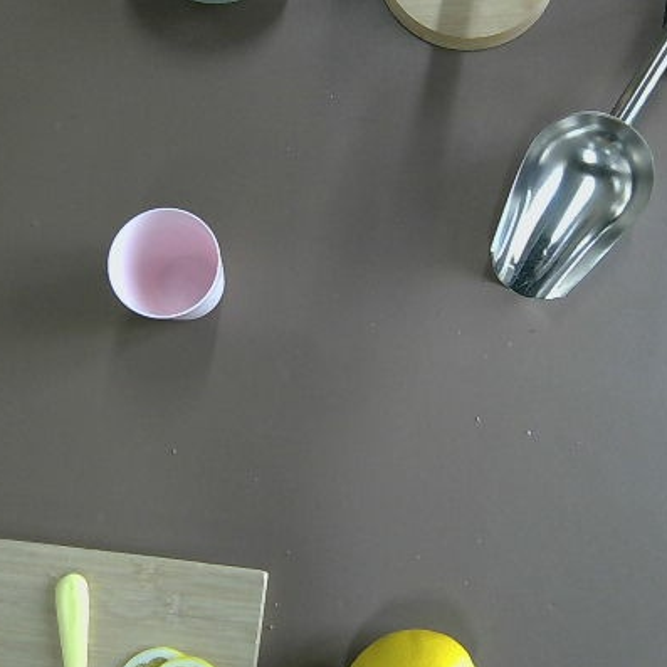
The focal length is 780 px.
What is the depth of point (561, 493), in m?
0.58
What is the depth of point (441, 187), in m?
0.62
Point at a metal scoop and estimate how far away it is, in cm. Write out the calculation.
Pixel: (582, 183)
Edge pixels: (545, 128), (653, 182)
Span in pixels = √((653 - 545)² + (182 - 128)²) = 121 px
Actual span ≈ 9.0 cm
Distance from the camera = focal length · actual span / span in pixels = 780 · 9.0 / 121 = 58.0 cm
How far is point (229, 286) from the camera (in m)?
0.61
